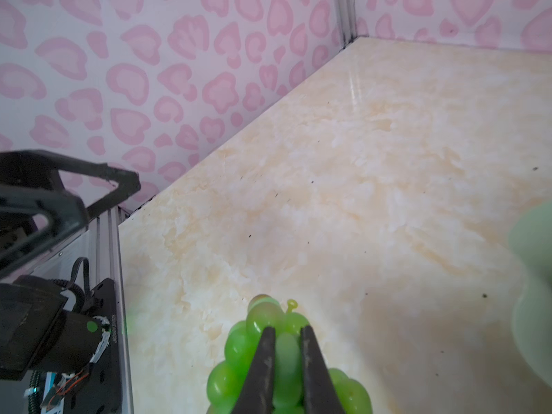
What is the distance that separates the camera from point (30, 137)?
441 millimetres

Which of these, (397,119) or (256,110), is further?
(256,110)

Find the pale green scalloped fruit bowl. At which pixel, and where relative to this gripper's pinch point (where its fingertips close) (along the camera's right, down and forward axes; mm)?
[547,251], offset (203, -19, 72)

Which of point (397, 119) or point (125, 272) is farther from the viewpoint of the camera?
point (125, 272)

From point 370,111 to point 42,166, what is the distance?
1.392 ft

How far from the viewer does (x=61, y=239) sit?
0.123 m

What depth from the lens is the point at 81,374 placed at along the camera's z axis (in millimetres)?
306

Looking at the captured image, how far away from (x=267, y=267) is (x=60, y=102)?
1.555 feet

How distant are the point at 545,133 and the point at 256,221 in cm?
37.3

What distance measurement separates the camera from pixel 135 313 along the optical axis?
1.147ft

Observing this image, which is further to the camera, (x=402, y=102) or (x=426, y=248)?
(x=402, y=102)

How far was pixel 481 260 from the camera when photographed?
8.48 inches

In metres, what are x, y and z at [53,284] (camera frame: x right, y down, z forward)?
(-0.266, 0.087, 0.289)

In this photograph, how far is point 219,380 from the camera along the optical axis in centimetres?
10.6

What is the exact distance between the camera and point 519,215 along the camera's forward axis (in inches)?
8.80

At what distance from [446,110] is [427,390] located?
1.116 ft

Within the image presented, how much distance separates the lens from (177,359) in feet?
0.932

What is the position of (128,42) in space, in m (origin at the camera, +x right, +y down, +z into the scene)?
(-0.273, -0.286, 0.442)
